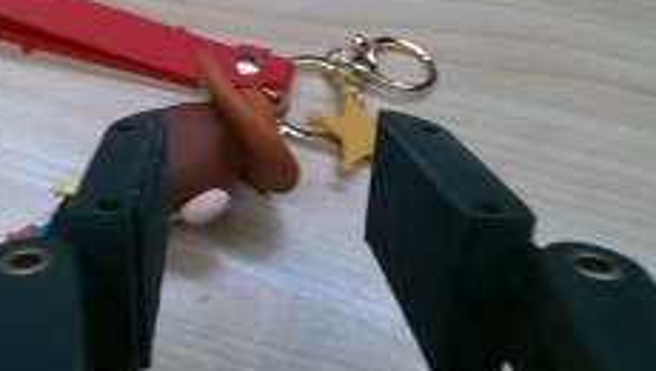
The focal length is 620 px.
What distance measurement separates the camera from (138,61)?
174mm

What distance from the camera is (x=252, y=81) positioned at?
17.6cm

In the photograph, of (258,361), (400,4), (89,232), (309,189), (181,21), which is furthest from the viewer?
(400,4)

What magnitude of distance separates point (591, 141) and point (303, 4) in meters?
0.097

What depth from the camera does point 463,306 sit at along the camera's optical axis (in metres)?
0.082

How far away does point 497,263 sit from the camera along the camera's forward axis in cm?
7.9

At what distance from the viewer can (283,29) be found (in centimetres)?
19.9

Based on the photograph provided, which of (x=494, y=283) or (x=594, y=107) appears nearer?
(x=494, y=283)

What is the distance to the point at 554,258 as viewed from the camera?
76 mm

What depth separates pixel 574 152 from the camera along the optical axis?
0.192 metres

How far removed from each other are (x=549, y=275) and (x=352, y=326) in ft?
0.271

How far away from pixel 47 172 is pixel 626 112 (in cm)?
17.1

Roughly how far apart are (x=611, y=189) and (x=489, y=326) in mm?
119

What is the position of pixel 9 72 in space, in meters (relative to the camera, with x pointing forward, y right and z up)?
(0.171, -0.095, 0.033)

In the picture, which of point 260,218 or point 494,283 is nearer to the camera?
point 494,283

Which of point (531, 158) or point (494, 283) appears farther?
point (531, 158)

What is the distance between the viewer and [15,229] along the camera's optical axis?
0.146m

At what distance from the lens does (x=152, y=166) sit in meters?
0.085

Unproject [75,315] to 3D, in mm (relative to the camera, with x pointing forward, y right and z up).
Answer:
(59, -25, -13)

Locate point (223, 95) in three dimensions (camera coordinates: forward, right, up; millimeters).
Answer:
(138, -24, 20)

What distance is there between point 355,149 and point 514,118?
5.2cm

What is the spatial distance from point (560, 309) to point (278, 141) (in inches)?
3.29

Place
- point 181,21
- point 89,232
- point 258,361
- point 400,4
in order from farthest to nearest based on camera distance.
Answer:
point 400,4, point 181,21, point 258,361, point 89,232
